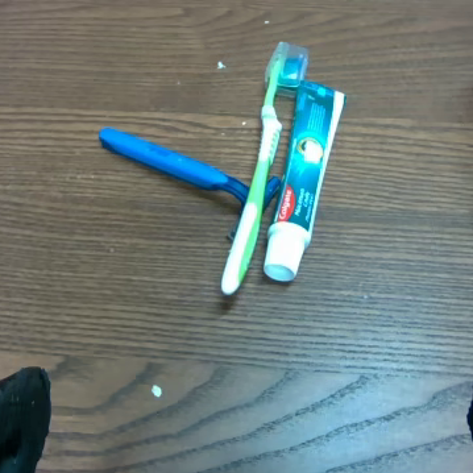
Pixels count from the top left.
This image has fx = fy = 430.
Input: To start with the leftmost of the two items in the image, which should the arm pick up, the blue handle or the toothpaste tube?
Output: the blue handle
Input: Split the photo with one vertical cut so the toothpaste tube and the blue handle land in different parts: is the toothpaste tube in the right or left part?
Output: right
